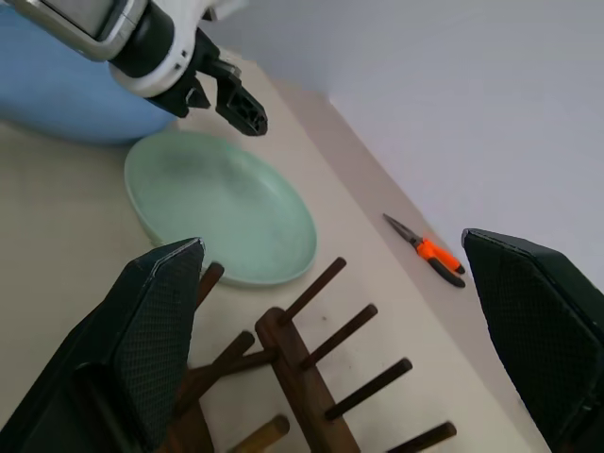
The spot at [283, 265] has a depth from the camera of 35.6 centimeters.
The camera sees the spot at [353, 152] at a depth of 71.0 centimeters.
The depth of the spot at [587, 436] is 6.4 centimeters.
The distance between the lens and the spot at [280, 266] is 35.3 centimeters.
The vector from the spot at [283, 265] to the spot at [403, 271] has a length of 20.9 centimeters.
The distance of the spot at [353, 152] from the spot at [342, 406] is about 54.4 centimeters.
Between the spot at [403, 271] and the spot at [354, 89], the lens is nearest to the spot at [403, 271].
